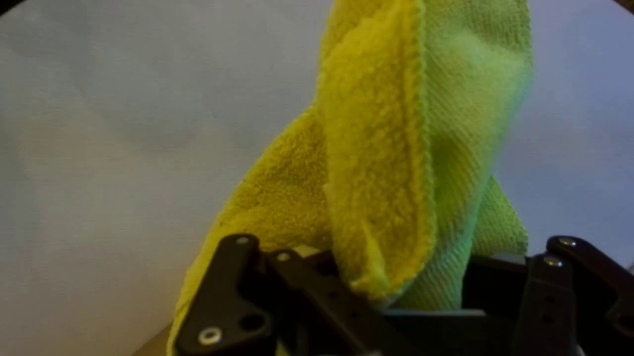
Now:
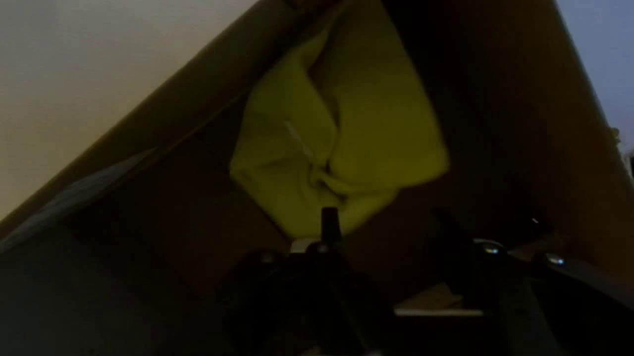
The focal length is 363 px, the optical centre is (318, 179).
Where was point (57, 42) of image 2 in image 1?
[34, 268]
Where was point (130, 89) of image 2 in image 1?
[103, 307]
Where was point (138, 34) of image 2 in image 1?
[120, 256]
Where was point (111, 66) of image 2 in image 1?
[87, 287]
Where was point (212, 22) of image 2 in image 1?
[194, 240]
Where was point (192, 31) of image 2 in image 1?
[175, 249]
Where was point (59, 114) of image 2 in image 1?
[17, 341]
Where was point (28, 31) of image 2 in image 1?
[5, 260]
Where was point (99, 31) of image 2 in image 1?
[81, 255]
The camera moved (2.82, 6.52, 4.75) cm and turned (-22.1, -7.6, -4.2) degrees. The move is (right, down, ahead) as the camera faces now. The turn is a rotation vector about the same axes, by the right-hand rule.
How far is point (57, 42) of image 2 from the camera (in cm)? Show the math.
In image 1: (34, 268)
Lens distortion: small
With the camera's turn undone = (34, 268) rotated by (22.1, 7.6, 4.2) degrees = (106, 107)
Disparity in y = 107 - 42 = 65 px
Pixels from centre = 107 - 179 = -72 px
Depth = (focal length · move down - pixels from centre · move ahead) / disparity = (363 · 6.52 - (-72) · 4.75) / 65 = (2366.76 - (-342)) / 65 = 2708.76 / 65 = 41.7 cm
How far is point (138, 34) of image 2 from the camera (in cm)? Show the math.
In image 1: (120, 256)
Lens distortion: small
With the camera's turn undone = (120, 256) rotated by (22.1, 7.6, 4.2) degrees = (179, 101)
Disparity in y = 101 - 34 = 67 px
Pixels from centre = 101 - 179 = -78 px
Depth = (focal length · move down - pixels from centre · move ahead) / disparity = (363 · 6.52 - (-78) · 4.75) / 67 = (2366.76 - (-370.5)) / 67 = 2737.26 / 67 = 40.9 cm
